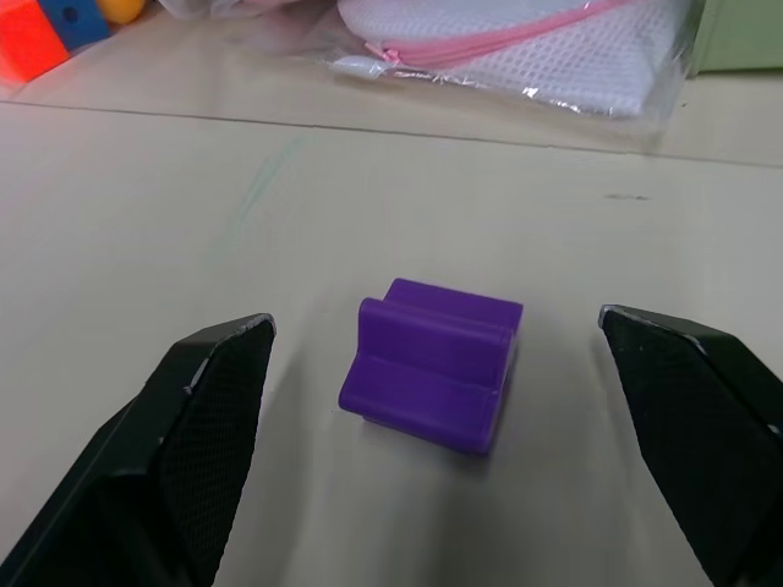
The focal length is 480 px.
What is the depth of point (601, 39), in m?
0.164
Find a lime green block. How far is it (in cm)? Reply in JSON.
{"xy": [740, 31], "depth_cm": 16.1}
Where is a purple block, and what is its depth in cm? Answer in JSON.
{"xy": [436, 345], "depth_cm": 9.3}
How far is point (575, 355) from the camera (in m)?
0.108
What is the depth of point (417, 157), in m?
0.171
